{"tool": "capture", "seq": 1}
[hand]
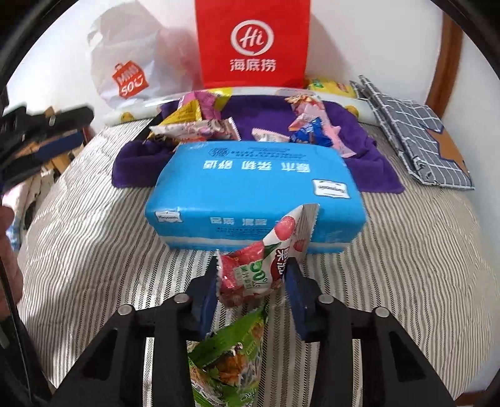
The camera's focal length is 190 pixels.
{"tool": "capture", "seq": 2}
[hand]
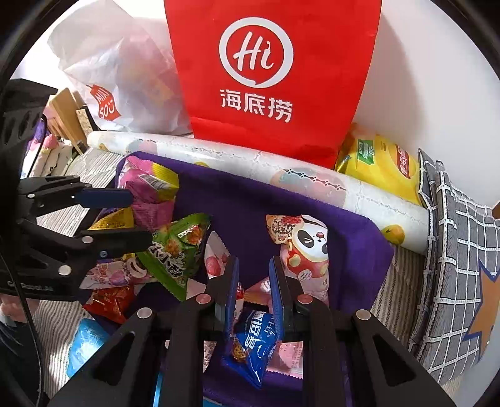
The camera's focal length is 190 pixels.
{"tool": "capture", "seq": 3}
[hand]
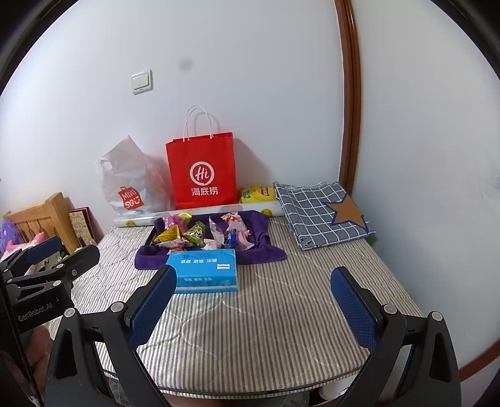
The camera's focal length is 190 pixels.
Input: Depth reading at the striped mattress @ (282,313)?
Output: 33.0 cm
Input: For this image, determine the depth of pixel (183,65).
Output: 50.3 cm
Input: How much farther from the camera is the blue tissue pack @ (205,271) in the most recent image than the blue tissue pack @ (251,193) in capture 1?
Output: 23.9 cm
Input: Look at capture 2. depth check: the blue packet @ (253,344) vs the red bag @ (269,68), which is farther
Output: The red bag
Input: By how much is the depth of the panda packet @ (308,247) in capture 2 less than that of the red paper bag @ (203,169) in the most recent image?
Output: 47.6 cm
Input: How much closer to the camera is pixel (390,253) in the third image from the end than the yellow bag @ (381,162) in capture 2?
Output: 5.9 cm
